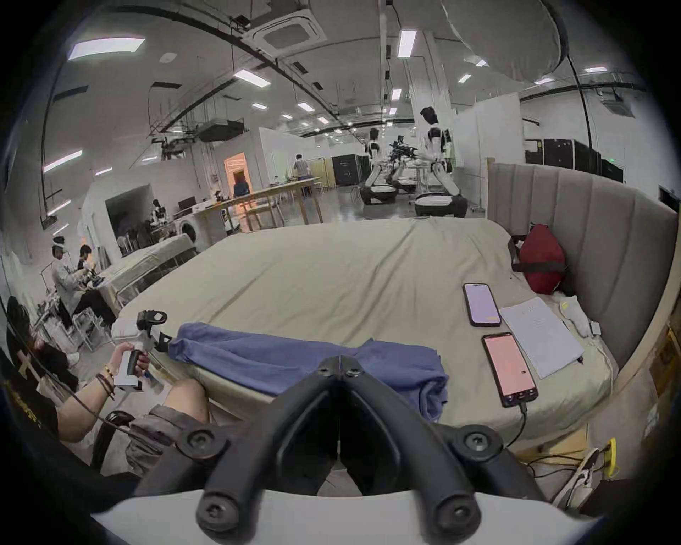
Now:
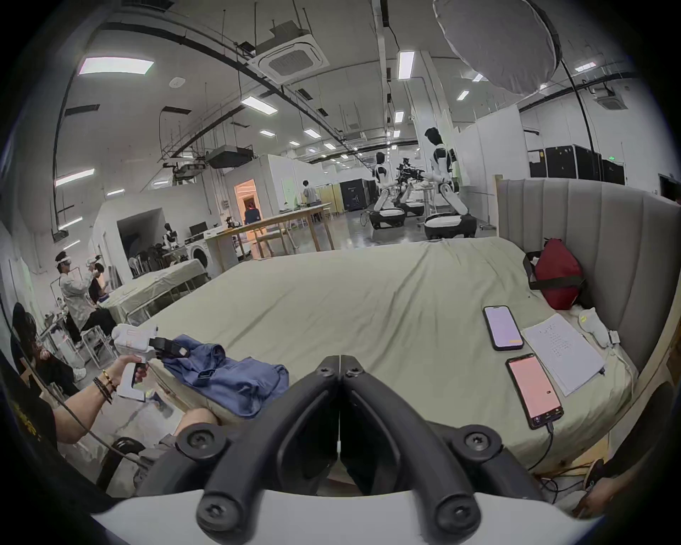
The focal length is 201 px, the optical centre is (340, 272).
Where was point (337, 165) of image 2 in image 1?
[330, 140]
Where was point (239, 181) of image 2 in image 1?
[229, 154]
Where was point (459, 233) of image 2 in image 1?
[449, 213]
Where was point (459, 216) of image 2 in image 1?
[450, 196]
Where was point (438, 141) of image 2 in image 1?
[434, 120]
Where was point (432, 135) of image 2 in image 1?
[427, 114]
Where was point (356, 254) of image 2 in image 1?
[342, 228]
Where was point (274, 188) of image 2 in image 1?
[265, 162]
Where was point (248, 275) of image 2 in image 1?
[234, 248]
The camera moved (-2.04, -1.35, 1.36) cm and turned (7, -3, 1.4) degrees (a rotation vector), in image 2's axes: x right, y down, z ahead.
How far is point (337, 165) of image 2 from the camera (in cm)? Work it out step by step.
In image 1: (330, 140)
Lens distortion: too large to triangulate
Depth by eye ~ 778.8 cm
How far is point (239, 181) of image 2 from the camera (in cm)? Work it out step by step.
In image 1: (229, 154)
Lens distortion: too large to triangulate
Depth by eye ~ 700.9 cm
